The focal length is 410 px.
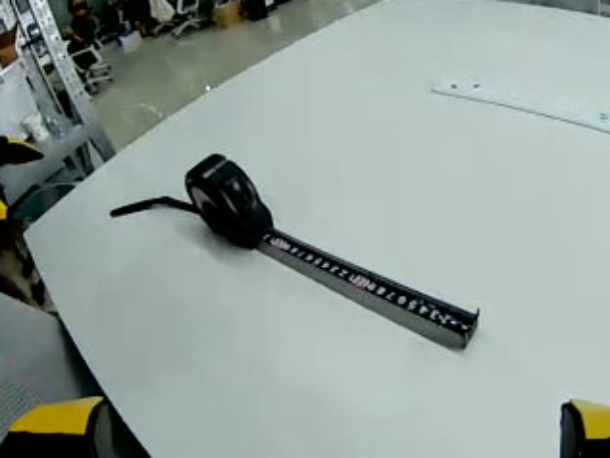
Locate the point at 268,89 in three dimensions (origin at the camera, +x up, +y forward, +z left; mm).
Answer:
(254, 714, 68)

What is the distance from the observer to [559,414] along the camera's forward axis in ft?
0.705

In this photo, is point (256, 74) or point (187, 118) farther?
point (256, 74)

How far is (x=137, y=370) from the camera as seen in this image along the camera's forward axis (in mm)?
333

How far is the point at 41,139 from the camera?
3.566 ft

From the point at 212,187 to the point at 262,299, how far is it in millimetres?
117

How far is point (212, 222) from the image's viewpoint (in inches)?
16.63

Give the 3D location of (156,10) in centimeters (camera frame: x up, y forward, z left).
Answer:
(290.4, 467.7, 202.2)

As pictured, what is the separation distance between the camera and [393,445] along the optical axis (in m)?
0.238

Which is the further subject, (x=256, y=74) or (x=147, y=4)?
(x=147, y=4)

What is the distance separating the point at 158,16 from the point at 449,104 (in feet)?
17.778

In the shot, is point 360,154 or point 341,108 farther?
point 341,108

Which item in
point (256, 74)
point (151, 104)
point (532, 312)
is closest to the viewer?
point (532, 312)

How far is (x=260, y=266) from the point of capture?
39.1cm

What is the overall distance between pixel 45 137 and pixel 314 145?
102.9 cm

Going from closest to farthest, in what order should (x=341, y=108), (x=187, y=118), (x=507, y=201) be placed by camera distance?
(x=507, y=201)
(x=341, y=108)
(x=187, y=118)

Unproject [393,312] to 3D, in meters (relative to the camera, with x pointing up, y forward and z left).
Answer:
(-0.065, 0.305, -0.068)

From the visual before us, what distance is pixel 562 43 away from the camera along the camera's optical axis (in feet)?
1.996

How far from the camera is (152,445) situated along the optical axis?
0.902ft

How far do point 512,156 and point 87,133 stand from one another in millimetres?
1087

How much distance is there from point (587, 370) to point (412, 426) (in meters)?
0.134

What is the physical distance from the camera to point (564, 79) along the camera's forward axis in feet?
1.670

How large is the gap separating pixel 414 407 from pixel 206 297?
21.7 centimetres
